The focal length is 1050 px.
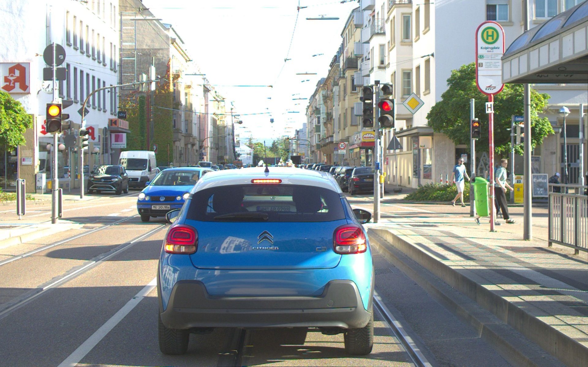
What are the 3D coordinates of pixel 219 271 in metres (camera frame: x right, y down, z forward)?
(-0.53, 0.67, 7.75)

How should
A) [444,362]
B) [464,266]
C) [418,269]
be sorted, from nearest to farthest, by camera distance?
[444,362] < [464,266] < [418,269]

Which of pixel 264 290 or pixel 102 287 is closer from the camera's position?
pixel 264 290

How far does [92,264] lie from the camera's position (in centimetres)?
1610

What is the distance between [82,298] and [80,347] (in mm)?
3369

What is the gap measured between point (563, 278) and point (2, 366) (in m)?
6.04

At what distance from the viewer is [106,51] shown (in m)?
70.3

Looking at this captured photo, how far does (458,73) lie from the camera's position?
172ft

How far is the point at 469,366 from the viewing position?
8.02m

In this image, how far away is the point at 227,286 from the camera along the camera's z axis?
7729 mm

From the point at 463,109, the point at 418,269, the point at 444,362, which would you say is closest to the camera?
the point at 444,362

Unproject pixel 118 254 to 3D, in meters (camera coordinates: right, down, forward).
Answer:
(-2.98, 1.27, 18.02)

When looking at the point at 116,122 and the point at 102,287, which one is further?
the point at 116,122

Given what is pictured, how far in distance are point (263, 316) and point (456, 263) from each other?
18.3 ft

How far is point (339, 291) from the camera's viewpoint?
7.72 meters

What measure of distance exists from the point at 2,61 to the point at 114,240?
34.9m

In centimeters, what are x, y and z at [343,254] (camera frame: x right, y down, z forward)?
(38, 56, 781)

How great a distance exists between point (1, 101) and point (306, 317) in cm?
3832

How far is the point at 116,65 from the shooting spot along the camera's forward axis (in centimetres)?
7479

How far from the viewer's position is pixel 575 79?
492 inches

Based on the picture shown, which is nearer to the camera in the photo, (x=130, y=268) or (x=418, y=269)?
(x=418, y=269)

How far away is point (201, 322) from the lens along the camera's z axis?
7.76 metres

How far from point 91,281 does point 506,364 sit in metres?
7.21
